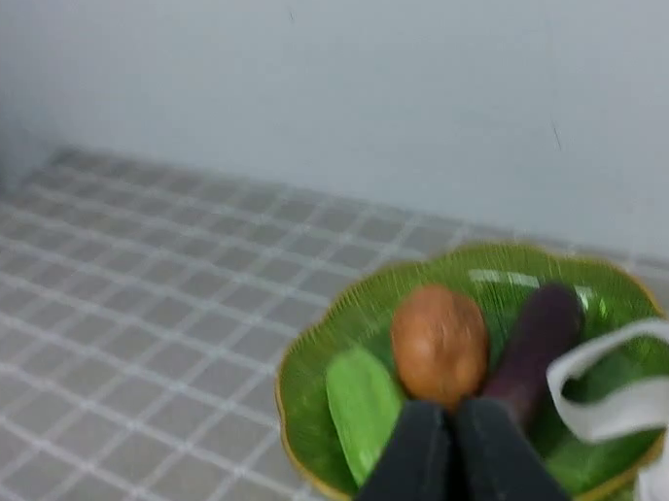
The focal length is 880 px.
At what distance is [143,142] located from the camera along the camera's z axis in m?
0.805

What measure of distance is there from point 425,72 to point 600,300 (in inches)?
8.10

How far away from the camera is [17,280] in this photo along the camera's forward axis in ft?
2.171

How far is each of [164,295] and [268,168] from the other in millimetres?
167

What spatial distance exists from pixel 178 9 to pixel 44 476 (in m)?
0.368

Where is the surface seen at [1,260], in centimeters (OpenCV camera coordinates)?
(-24.9, 0.7, 68.7)

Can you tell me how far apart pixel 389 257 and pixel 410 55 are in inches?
5.60

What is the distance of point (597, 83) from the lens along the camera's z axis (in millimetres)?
552

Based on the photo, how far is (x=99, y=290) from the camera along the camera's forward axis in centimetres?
63.8

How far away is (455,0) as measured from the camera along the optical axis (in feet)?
1.847

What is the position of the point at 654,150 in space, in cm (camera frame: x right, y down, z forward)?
(20.8, -6.5, 55.7)

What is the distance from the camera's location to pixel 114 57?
2.503ft

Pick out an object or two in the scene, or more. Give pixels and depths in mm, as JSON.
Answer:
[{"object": "plate", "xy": [504, 271], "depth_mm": 543}]

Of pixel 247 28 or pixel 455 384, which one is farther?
pixel 247 28

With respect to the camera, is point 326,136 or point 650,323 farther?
point 326,136

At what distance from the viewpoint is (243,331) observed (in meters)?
0.577

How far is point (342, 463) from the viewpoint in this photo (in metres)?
0.452
